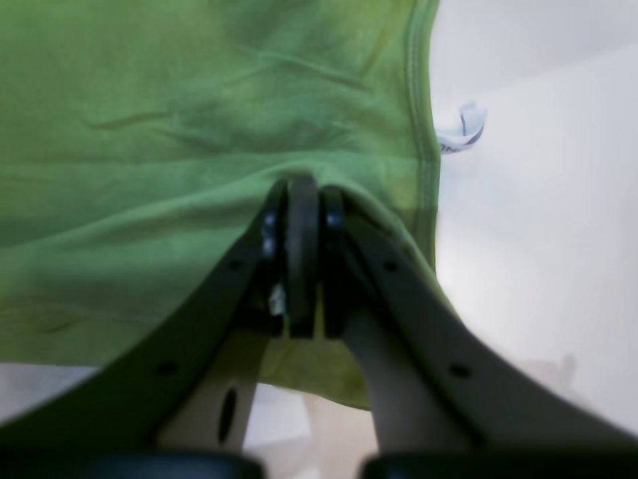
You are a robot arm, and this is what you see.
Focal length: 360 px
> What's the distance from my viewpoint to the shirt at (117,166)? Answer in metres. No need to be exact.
About 0.15 metres.
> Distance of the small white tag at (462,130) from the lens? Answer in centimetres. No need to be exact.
I'd say 15 centimetres.
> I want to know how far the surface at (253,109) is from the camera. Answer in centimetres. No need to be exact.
Maybe 15 centimetres.
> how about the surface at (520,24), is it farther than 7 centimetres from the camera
Yes
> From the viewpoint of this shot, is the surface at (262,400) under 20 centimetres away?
Yes
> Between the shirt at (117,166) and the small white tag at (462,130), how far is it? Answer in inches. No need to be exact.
About 6 inches.
